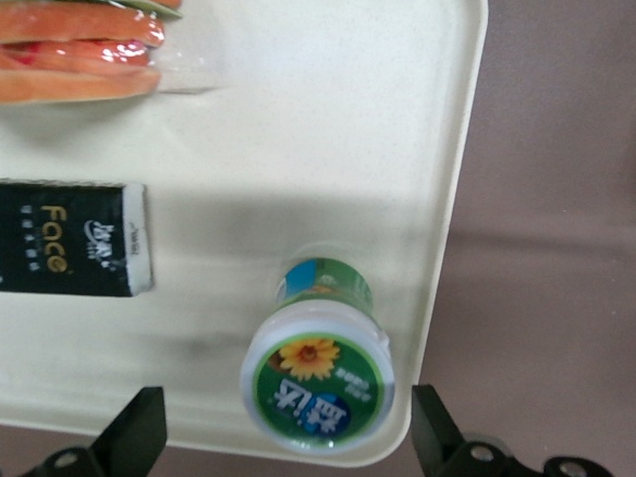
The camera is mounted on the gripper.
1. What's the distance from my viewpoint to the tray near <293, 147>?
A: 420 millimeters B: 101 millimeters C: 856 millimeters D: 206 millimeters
D
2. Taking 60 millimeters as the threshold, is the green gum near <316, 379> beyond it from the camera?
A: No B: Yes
B
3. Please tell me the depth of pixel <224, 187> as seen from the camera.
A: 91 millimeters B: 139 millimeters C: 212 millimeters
C
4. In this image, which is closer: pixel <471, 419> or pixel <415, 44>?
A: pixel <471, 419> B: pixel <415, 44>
B
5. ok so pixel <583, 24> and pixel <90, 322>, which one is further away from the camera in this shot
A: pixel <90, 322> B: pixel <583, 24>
A
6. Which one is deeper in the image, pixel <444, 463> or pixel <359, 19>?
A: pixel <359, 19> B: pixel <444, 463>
A
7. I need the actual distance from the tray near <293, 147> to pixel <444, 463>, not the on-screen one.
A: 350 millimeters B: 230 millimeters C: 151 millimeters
C
